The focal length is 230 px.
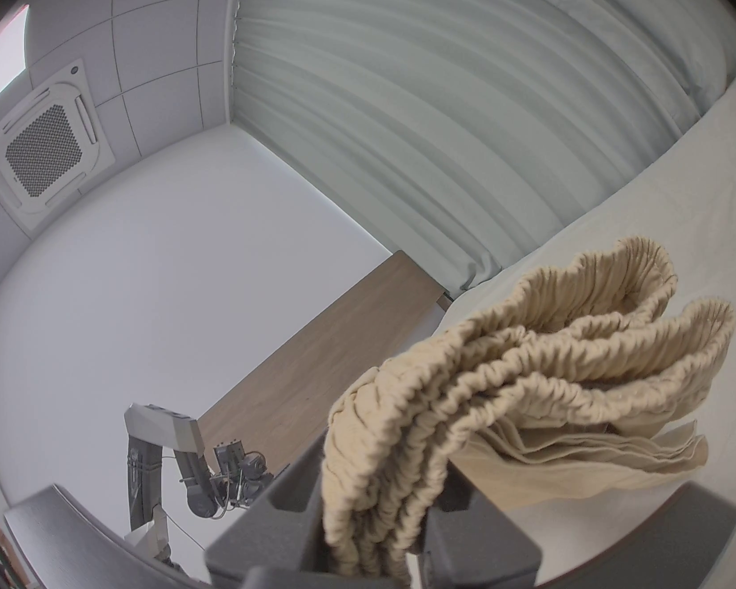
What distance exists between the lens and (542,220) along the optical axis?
2.653 ft

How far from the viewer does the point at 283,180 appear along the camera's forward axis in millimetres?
1539

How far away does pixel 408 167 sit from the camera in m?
1.074

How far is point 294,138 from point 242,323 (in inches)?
50.17

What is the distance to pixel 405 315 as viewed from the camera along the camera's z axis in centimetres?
124.6

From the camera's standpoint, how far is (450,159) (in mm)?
901

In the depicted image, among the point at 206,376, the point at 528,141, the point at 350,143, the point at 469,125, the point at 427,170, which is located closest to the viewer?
the point at 528,141

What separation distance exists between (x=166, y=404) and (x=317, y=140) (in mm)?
1659

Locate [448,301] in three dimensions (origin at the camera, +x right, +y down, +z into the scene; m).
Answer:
(0.490, 0.041, 1.364)

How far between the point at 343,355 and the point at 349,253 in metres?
0.647

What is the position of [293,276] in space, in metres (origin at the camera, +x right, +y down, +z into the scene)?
(-0.412, -0.099, 1.238)

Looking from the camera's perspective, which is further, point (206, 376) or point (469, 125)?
point (206, 376)

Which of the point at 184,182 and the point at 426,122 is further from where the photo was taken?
the point at 184,182

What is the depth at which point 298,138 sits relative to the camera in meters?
1.374

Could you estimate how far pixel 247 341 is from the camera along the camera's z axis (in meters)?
1.019

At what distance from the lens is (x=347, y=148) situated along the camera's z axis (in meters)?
1.227

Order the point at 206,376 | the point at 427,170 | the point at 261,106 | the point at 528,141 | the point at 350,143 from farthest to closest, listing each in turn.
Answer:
1. the point at 261,106
2. the point at 350,143
3. the point at 427,170
4. the point at 206,376
5. the point at 528,141

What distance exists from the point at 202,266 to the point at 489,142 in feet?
4.959

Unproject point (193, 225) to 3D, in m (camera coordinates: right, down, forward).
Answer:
(-1.074, -0.435, 1.195)

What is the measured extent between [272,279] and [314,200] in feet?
2.229

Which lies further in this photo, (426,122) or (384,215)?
(384,215)

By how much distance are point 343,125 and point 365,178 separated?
333 mm

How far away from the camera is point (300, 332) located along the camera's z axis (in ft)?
3.464
